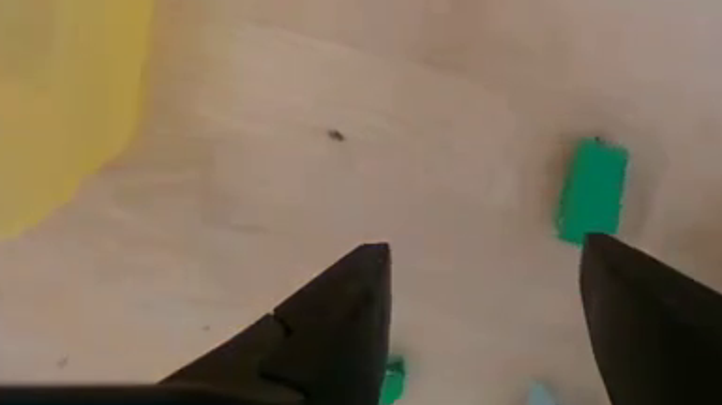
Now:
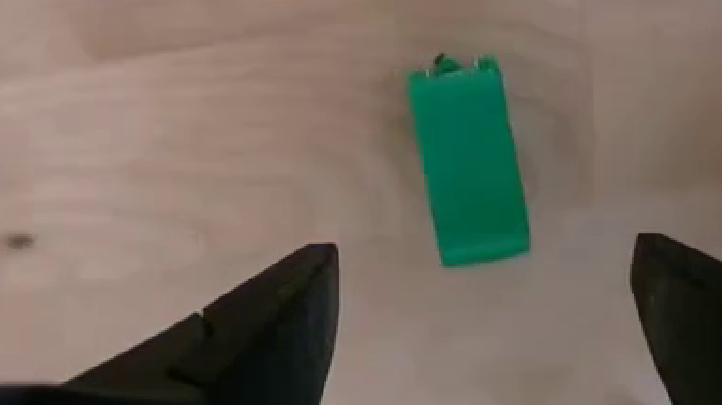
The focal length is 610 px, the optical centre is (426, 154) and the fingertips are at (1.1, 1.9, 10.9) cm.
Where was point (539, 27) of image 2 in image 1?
[653, 143]
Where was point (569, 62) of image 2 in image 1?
[660, 167]
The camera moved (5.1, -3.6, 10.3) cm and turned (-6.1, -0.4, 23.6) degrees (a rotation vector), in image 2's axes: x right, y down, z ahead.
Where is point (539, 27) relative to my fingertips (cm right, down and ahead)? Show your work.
In image 1: (653, 143)
Lens distortion: small
Without the rotation = (653, 143) rotated by (6.1, 0.4, -23.6) degrees = (624, -14)
Shift in x = 624 - 539 = 85 px
Pixels from centre = 624 - 426 = 198 px
Depth = (focal length * move right - pixels from centre * move ahead) / shift = (610 * 5.1 - 198 * 10.3) / 85 = (3111 - 2039.4) / 85 = 1071.6 / 85 = 12.6 cm
Right of the camera = (x - centre x) * depth / focal length = (539 - 426) * 12.6 / 610 = 2.3 cm
Down from the camera = (y - centre y) * depth / focal length = (27 - 154) * 12.6 / 610 = -2.6 cm
From the fingertips = (right, down, depth) - fingertips = (2.3, -2.6, 12.6) - (1.1, 1.9, 10.9) = (1.2, -4.5, 1.7) cm
Between the fingers? no
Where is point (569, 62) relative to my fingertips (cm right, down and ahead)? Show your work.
In image 1: (660, 167)
Lens distortion: small
Without the rotation = (660, 167) rotated by (6.1, 0.4, -23.6) degrees = (640, 6)
Shift in x = 640 - 569 = 71 px
Pixels from centre = 640 - 426 = 214 px
Depth = (focal length * move right - pixels from centre * move ahead) / shift = (610 * 5.1 - 214 * 10.3) / 71 = (3111 - 2204.2) / 71 = 906.8 / 71 = 12.8 cm
Right of the camera = (x - centre x) * depth / focal length = (569 - 426) * 12.8 / 610 = 3.0 cm
Down from the camera = (y - centre y) * depth / focal length = (62 - 154) * 12.8 / 610 = -1.9 cm
From the fingertips = (right, down, depth) - fingertips = (3.0, -1.9, 12.8) - (1.1, 1.9, 10.9) = (1.9, -3.8, 1.9) cm
Between the fingers? no
